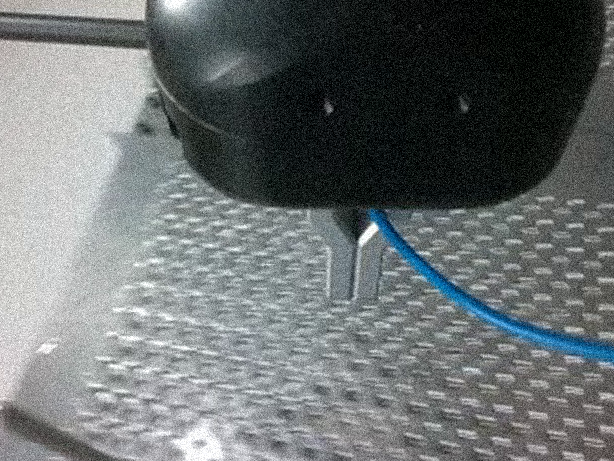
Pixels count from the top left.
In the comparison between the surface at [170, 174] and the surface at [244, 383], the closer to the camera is the surface at [244, 383].
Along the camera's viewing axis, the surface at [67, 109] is 576 millimetres out.
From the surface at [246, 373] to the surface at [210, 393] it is 27 millimetres.
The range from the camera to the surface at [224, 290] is 443 millimetres.
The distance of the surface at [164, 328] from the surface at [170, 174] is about 138 millimetres.
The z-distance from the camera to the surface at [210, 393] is 403 millimetres.
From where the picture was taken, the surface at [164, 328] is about 433 millimetres away.
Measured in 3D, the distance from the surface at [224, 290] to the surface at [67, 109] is 262 millimetres.
